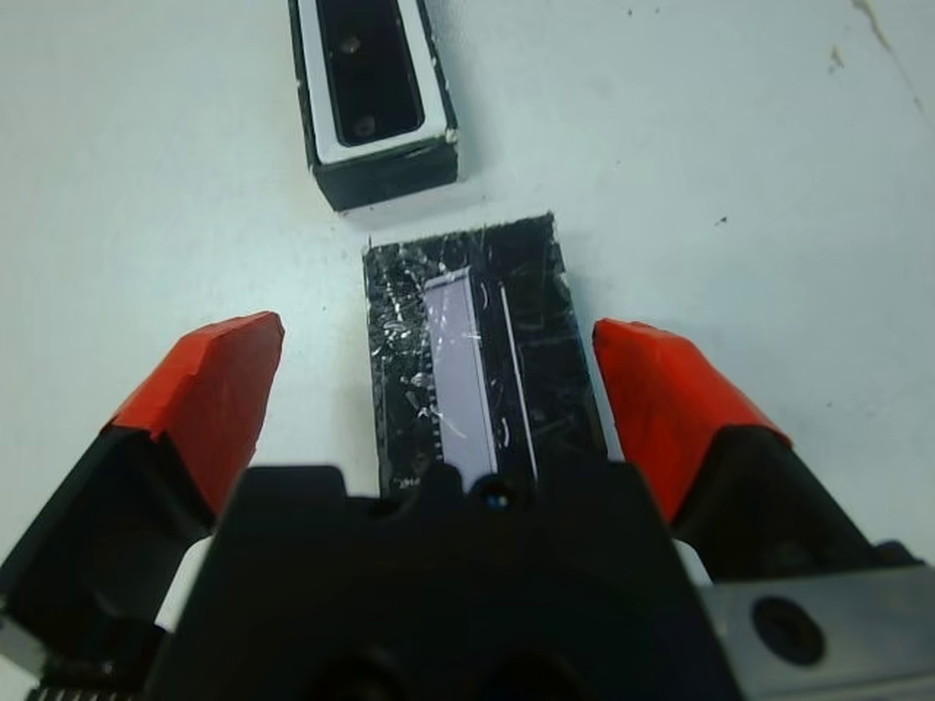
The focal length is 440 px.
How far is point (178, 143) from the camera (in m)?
0.182
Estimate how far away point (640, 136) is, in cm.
14.5
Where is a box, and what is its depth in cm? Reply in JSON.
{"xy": [485, 343], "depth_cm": 11.4}
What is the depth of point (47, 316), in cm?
17.2
